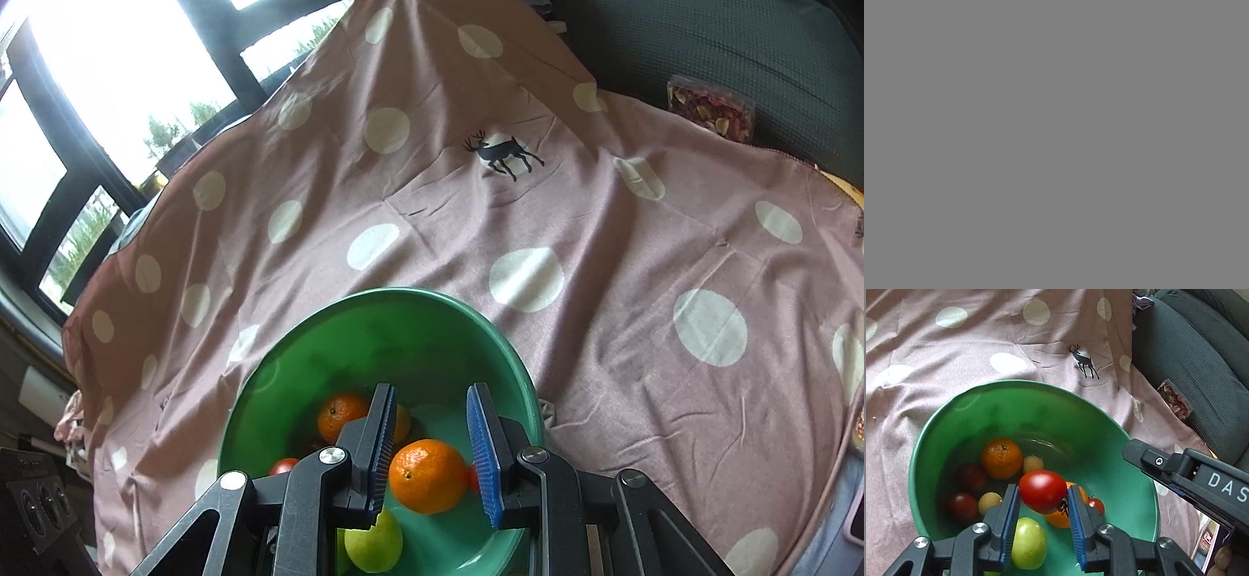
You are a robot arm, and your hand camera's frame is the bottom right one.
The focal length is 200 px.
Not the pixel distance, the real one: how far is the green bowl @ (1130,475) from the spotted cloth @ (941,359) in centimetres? Around 31.7 cm.
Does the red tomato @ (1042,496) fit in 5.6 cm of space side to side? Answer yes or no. Yes.
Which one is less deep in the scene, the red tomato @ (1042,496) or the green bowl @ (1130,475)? The red tomato.
